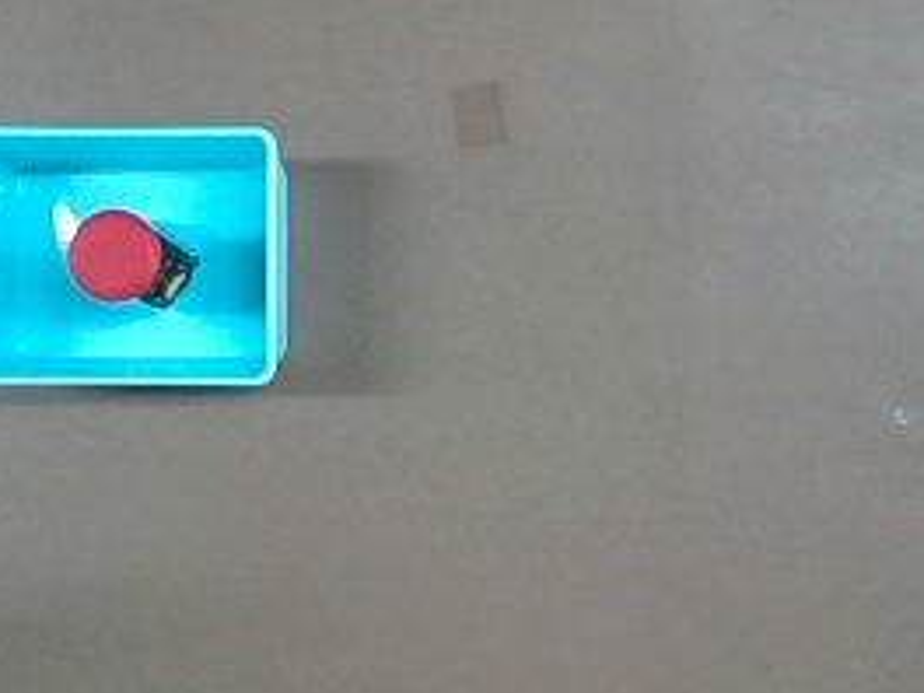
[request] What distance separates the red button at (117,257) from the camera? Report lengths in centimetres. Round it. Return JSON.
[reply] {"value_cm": 56}
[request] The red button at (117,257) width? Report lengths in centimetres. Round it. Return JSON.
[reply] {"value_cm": 4}
